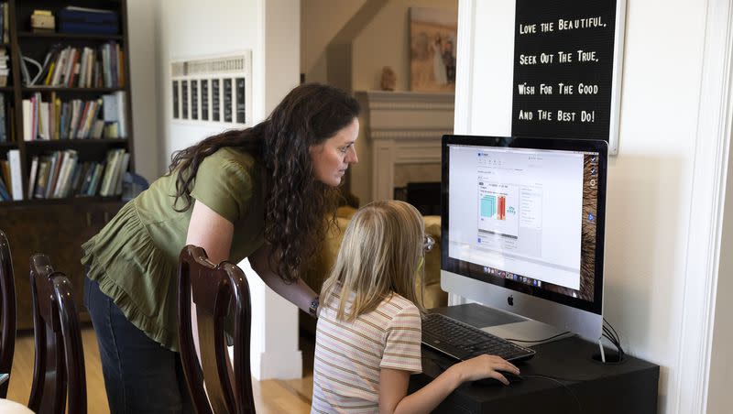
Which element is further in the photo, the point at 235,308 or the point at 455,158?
the point at 455,158

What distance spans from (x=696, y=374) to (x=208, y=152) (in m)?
1.21

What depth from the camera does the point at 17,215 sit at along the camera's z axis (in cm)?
441

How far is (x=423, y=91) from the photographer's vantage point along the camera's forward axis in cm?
612

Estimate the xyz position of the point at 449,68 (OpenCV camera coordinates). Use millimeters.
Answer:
(665, -1114, 6195)

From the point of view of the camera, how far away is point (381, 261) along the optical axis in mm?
1709

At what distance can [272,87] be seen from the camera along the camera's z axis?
144 inches

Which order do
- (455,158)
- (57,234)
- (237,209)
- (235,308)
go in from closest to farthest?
1. (235,308)
2. (237,209)
3. (455,158)
4. (57,234)

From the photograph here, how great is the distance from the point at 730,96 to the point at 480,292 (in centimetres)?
82

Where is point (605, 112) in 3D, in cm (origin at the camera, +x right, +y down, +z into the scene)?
(59, -24, 192)

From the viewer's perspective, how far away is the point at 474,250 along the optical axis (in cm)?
211

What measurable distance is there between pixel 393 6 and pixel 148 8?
182cm

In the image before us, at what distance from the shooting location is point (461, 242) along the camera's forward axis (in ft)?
7.06

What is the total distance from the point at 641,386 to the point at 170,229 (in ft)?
3.82

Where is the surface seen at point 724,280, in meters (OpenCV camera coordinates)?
(0.78, 0.16, 1.68)

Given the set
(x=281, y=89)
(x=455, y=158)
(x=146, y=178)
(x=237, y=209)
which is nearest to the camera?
(x=237, y=209)

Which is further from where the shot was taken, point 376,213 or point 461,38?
point 461,38

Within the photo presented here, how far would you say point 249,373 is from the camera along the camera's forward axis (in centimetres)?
135

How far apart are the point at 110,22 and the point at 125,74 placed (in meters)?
0.33

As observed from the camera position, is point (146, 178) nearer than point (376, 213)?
No

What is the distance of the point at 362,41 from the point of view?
18.9ft

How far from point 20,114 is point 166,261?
3.21 meters

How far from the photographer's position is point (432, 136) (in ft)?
20.3
